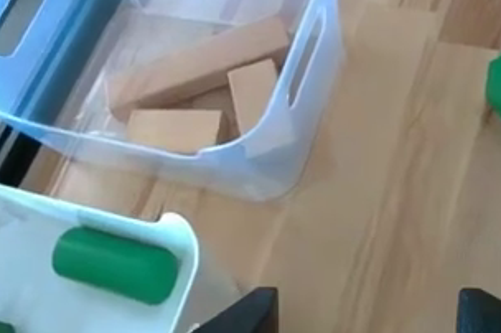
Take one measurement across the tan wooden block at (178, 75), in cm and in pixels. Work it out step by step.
Actual size ≈ 12.1 cm
Edge pixels: (110, 103), (288, 33)
Size in the image = √((288 - 110)² + (103 - 33)²) = 191 px
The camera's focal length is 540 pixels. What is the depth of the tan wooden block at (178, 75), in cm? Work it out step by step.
Depth = focal length · actual size / size in the image = 540 · 12.1 / 191 = 34.2 cm
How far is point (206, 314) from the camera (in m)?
0.233
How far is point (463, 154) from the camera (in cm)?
29.8
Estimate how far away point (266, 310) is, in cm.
9.2
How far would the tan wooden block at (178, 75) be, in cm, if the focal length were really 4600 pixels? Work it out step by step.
Depth = focal length · actual size / size in the image = 4600 · 12.1 / 191 = 291.4 cm
